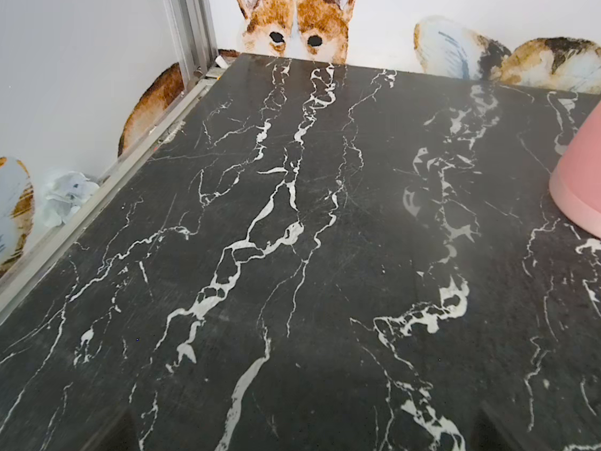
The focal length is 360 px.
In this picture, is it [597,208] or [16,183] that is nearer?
[597,208]

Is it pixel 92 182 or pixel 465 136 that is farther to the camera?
pixel 92 182

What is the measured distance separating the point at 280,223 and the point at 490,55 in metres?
0.288

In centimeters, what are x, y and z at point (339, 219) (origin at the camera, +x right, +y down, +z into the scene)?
(2.7, -0.4, 24.5)

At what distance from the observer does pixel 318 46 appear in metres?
0.402

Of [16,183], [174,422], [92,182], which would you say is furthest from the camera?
[92,182]

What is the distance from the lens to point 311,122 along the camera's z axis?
32.1 centimetres

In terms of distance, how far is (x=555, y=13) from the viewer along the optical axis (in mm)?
325

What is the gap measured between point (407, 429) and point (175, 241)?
168mm

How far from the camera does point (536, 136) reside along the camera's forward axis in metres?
0.300

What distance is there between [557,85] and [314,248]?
0.321 meters

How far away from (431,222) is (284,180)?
0.359ft

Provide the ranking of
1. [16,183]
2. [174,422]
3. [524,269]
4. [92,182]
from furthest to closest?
[92,182] → [16,183] → [524,269] → [174,422]

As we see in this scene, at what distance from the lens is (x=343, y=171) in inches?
10.93

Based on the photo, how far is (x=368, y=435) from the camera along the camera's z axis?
0.160m

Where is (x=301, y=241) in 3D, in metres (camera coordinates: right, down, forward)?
(0.001, 0.009, 0.233)

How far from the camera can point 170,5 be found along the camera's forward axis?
15.71 inches

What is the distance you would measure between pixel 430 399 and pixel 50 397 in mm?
181

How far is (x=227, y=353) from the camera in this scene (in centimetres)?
18.6

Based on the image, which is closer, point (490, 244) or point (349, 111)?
point (490, 244)

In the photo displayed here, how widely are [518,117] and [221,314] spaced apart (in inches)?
11.88

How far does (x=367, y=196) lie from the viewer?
0.850ft

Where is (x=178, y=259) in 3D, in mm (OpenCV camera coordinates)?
(-76, 19, 227)
